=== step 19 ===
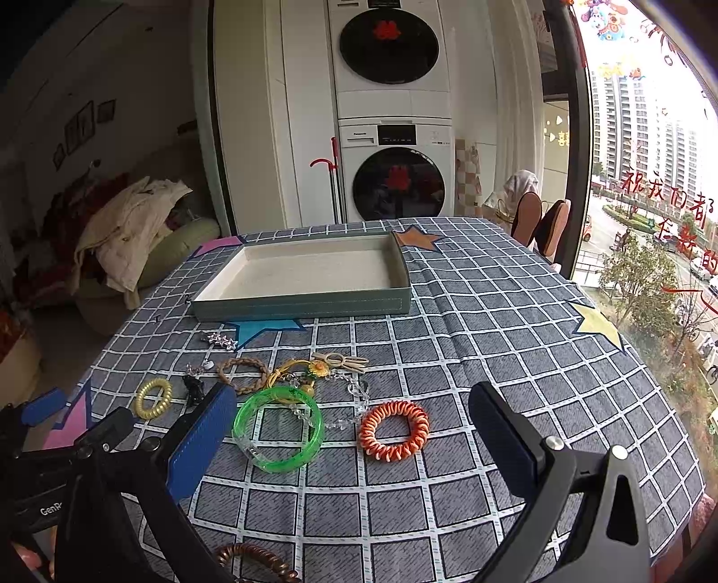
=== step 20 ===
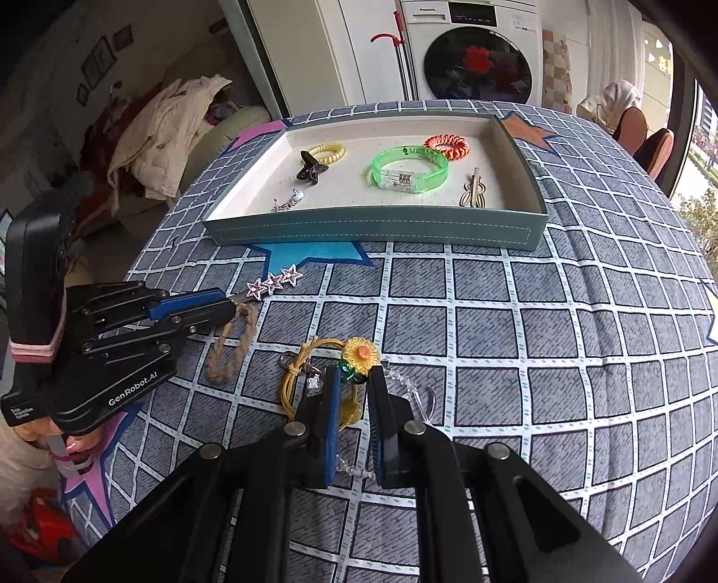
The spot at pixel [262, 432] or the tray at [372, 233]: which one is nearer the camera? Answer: spot at pixel [262, 432]
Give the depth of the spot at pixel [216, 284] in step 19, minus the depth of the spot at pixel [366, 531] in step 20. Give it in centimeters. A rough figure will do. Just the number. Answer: 30
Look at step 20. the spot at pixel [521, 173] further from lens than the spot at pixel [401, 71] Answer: No.
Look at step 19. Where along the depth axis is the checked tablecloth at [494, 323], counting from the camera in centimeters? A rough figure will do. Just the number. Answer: 30
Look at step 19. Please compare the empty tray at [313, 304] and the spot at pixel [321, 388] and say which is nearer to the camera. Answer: spot at pixel [321, 388]
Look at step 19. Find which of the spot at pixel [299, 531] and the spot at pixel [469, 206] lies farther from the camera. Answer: spot at pixel [469, 206]
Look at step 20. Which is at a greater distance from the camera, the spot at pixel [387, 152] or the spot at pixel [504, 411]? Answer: spot at pixel [387, 152]
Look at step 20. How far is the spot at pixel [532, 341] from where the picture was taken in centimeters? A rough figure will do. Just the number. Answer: 14
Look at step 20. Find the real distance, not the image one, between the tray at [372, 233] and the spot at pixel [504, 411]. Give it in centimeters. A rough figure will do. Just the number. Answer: 15
